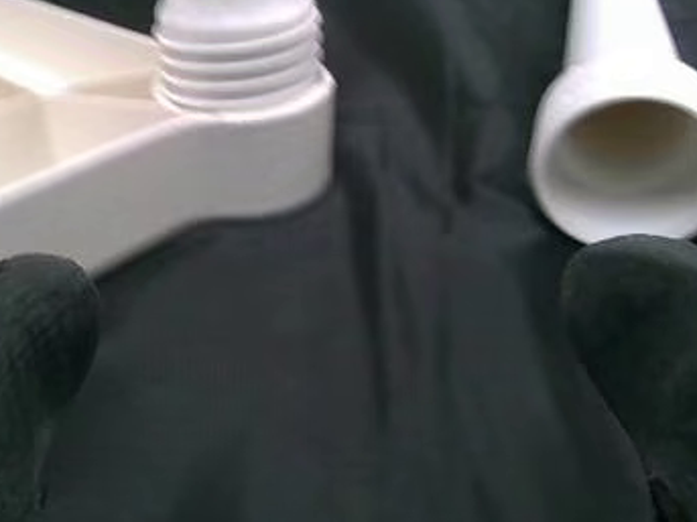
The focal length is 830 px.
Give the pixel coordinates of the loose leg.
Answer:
(630, 112)

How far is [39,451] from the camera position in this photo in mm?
83

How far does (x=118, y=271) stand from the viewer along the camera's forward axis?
0.190 meters

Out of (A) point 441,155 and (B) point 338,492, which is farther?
(A) point 441,155

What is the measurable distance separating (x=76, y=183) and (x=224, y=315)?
0.145 ft

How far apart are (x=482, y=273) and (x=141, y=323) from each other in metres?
0.075

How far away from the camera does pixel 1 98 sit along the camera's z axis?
0.792 feet

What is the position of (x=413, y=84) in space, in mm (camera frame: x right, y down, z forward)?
(21, -58, 269)

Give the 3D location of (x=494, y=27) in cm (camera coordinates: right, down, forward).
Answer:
(5.4, -8.8, 30.9)

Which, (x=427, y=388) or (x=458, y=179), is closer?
(x=427, y=388)

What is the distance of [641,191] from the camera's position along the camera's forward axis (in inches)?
7.59

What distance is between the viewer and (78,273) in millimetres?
95

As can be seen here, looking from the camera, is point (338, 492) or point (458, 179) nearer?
point (338, 492)

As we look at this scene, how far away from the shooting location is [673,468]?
0.085m

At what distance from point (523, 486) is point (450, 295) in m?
0.051

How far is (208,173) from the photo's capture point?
200 mm

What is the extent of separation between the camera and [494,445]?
0.144 metres

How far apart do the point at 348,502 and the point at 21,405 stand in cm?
7.1
